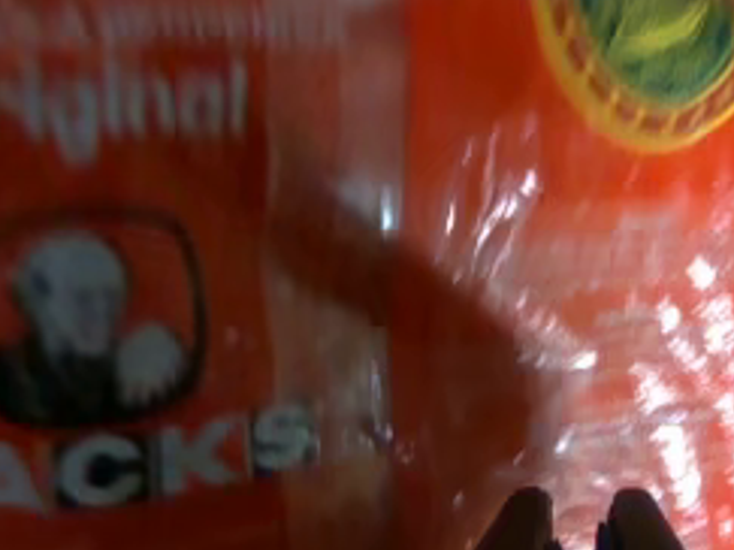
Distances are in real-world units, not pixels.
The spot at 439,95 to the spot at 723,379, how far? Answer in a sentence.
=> The distance separating the spot at 439,95 and the spot at 723,379 is roughly 4.9 cm.
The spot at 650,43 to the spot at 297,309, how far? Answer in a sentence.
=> The distance separating the spot at 650,43 and the spot at 297,309 is roughly 4.9 cm.
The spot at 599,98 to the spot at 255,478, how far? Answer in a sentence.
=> The distance separating the spot at 599,98 and the spot at 255,478 is roughly 5.3 cm.
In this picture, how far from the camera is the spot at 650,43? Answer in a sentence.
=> Relative to the camera, the spot at 650,43 sits at a depth of 10.7 cm.
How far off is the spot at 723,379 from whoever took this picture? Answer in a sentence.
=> The distance from the camera to the spot at 723,379 is 11.4 cm.
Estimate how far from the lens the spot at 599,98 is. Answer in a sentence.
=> The spot at 599,98 sits 10.4 cm from the camera.
